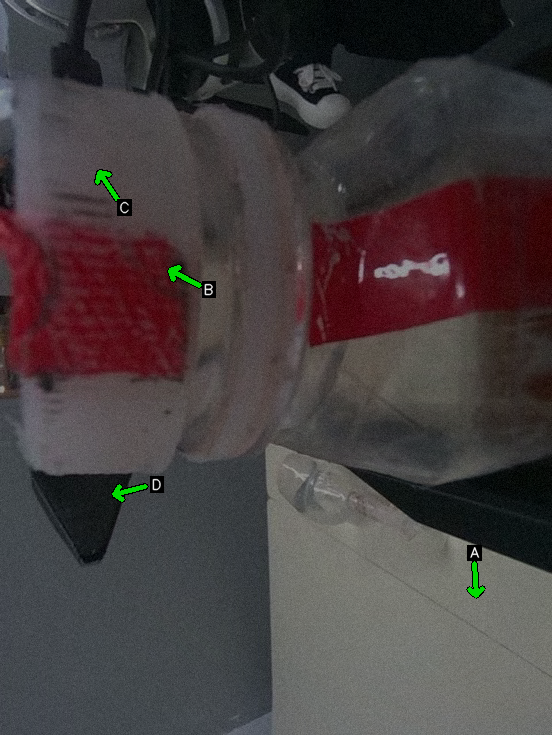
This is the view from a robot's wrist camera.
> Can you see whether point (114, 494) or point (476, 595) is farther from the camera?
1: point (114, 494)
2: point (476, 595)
2
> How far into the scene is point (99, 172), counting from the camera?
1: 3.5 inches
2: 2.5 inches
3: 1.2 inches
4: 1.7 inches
2
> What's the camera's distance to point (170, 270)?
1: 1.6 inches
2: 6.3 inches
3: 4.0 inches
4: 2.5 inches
4
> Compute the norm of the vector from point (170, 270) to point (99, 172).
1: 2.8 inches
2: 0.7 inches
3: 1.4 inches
2
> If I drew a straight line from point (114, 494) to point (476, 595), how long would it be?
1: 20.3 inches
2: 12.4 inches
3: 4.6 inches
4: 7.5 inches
2
